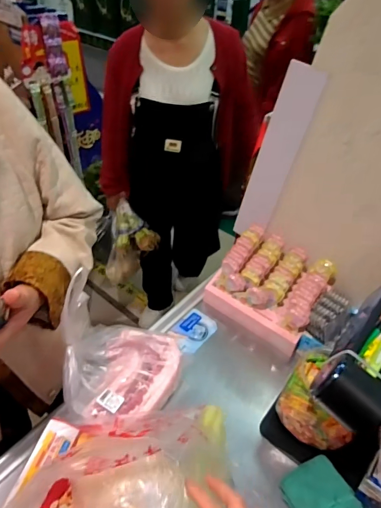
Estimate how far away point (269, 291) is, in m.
0.739
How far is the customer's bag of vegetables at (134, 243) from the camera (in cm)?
151.8
